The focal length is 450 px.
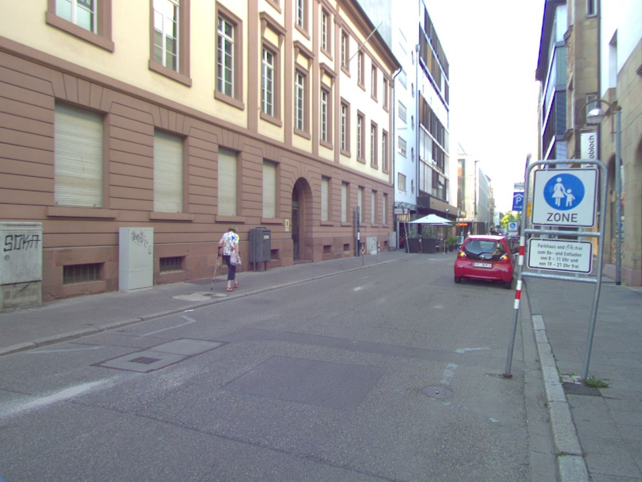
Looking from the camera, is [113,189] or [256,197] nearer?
[113,189]

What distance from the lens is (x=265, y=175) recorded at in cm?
1697

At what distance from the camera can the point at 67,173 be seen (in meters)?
9.47

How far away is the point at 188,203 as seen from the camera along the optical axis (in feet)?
41.7

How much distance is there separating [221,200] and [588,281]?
36.5ft

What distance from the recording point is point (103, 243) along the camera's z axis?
395 inches

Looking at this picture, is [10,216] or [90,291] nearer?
[10,216]

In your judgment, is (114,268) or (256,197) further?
(256,197)

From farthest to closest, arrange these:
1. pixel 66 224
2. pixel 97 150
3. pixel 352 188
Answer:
pixel 352 188
pixel 97 150
pixel 66 224

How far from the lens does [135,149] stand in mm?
10885

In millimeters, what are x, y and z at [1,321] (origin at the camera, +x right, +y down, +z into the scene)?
(-5005, 1227, 7039)

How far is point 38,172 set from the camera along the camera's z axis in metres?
8.66

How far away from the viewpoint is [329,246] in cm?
2224

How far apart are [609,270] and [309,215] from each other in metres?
16.6

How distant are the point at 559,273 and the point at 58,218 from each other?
1480cm

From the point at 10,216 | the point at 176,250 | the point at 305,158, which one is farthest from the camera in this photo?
the point at 305,158

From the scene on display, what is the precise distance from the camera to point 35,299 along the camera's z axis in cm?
829

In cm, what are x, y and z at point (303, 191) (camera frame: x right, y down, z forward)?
(-80, -222, 2038)

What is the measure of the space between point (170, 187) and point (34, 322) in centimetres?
582

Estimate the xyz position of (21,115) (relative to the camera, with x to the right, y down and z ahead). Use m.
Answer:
(-5.59, -2.28, 8.29)

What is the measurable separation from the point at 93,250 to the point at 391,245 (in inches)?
979

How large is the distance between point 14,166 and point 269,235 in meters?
8.48

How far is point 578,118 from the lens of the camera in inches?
640
